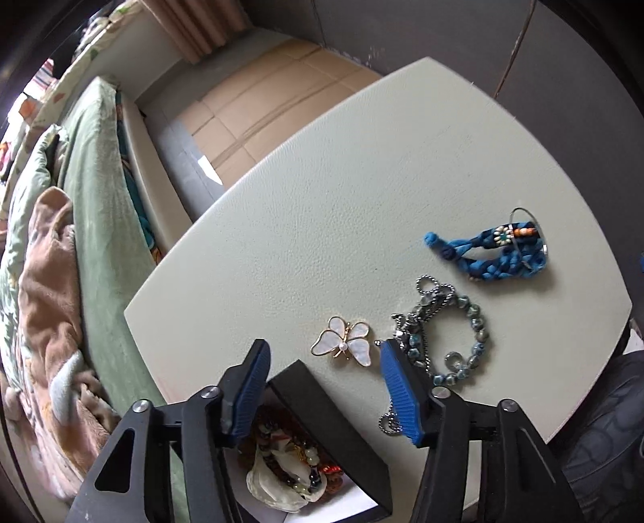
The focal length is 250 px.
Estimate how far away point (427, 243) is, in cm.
15.6
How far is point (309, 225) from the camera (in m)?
0.178
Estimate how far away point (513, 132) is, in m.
0.148
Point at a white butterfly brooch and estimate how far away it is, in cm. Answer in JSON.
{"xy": [343, 336], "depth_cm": 16.5}
